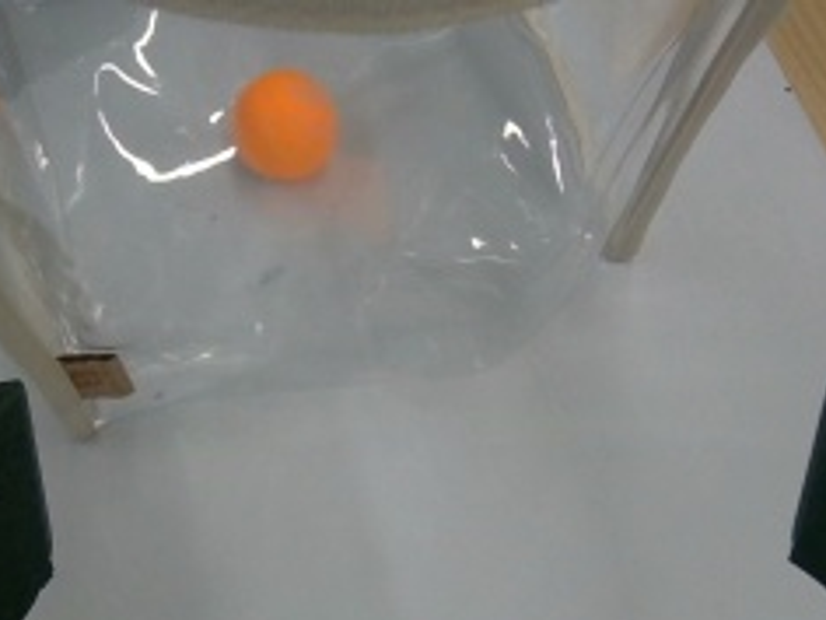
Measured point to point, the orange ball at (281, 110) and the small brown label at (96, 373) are 5 in apart.
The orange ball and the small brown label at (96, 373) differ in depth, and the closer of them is the small brown label.
